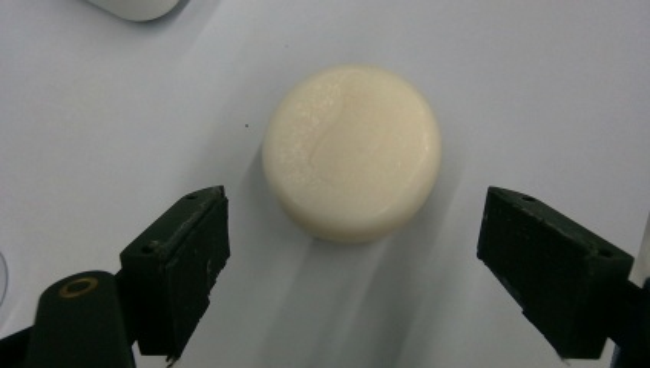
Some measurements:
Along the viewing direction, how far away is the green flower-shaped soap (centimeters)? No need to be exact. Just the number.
no green flower-shaped soap visible
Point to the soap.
column 350, row 151
